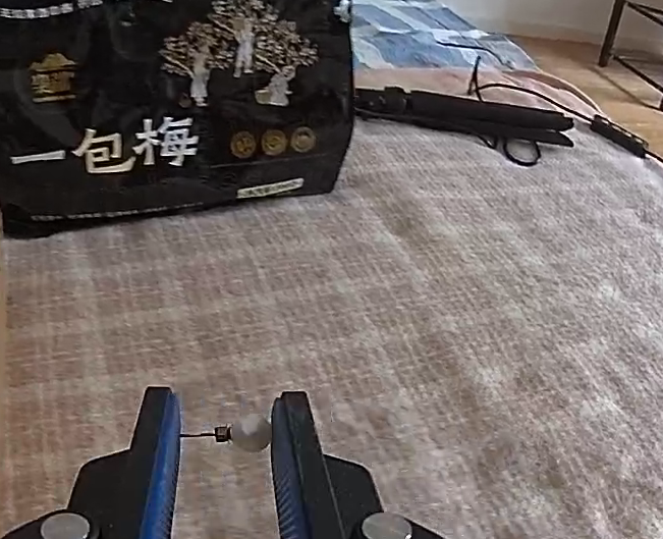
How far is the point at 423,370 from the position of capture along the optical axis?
0.327 meters

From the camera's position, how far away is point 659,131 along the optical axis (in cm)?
159.5

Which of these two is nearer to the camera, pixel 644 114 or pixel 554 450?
pixel 554 450

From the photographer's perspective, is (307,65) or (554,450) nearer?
(554,450)

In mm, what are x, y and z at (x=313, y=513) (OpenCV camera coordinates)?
(-2, 35, 86)

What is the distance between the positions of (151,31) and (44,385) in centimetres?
20.4

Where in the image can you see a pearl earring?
(251, 433)

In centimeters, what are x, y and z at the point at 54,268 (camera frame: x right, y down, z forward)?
(-15.7, 0.0, 33.5)

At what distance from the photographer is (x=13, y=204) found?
1.103 ft

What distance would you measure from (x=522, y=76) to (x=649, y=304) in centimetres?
40.5

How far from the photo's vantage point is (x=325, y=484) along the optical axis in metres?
0.093

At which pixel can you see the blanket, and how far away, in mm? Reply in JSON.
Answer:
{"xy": [473, 321], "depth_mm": 360}

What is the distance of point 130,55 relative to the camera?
12.99 inches

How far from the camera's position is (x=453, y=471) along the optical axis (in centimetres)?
28.0

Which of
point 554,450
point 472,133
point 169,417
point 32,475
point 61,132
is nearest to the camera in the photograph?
point 169,417

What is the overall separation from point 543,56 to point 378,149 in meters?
1.648

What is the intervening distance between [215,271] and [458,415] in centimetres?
15.8

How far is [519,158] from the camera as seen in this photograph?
1.763 ft

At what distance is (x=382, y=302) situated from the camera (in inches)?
14.21
